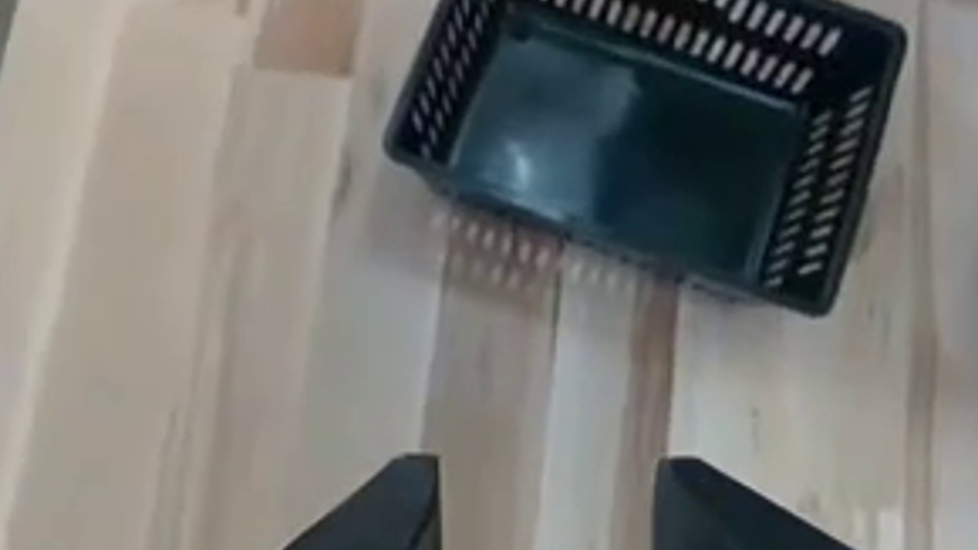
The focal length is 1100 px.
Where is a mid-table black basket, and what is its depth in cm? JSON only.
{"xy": [645, 89], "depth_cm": 42.7}
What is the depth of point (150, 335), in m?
0.390
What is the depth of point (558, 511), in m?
0.387
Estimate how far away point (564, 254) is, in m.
0.410
